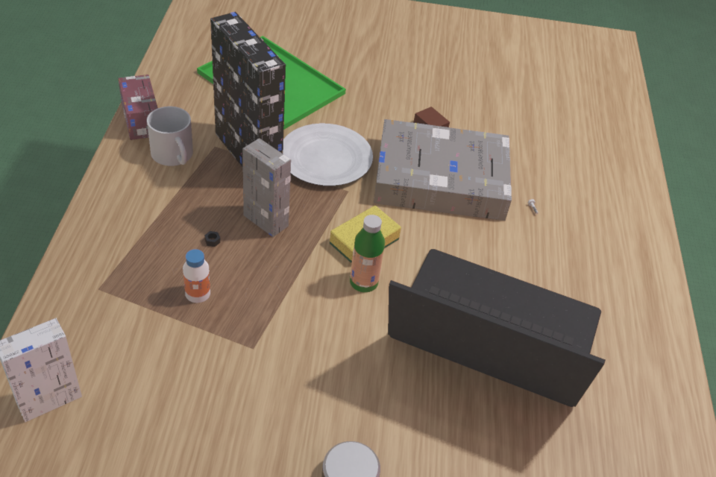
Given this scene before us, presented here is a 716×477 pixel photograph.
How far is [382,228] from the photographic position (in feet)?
5.18

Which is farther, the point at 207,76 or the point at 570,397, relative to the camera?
the point at 207,76

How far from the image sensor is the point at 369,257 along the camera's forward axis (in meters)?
1.44

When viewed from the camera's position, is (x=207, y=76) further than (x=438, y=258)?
Yes

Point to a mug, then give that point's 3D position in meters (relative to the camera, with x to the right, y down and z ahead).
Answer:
(173,142), at (-0.360, -0.187, 1.653)

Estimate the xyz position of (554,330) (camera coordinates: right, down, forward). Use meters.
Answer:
(0.343, 0.161, 1.476)

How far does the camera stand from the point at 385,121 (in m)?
1.76

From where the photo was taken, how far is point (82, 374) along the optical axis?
1.34m

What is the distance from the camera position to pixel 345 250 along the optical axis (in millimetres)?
1550

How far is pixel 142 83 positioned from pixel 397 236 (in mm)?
631

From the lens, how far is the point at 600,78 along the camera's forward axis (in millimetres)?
2036

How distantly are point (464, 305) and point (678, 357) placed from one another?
38.1 centimetres

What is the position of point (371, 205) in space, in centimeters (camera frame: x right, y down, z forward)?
(2.7, -6.5, 166.7)

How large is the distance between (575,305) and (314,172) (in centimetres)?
57.5

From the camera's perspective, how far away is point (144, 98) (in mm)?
1725

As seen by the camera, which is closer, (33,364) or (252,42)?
(33,364)

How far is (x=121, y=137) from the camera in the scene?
173.9cm

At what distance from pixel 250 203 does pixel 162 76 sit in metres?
0.49
